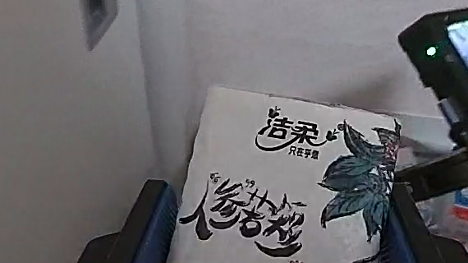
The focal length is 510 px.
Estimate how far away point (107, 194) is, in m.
0.358
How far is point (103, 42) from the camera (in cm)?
32.3
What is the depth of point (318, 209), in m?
0.104
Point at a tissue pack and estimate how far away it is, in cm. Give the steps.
Position in the image: (277, 238)
Edge pixels: (178, 212), (378, 254)
Span in the image = sqrt((378 - 178)^2 + (254 - 212)^2) = 204 px
Real span ≈ 4.3 cm
Distance from the camera = focal length * real span / span in the image = 510 * 4.3 / 204 = 10.8 cm
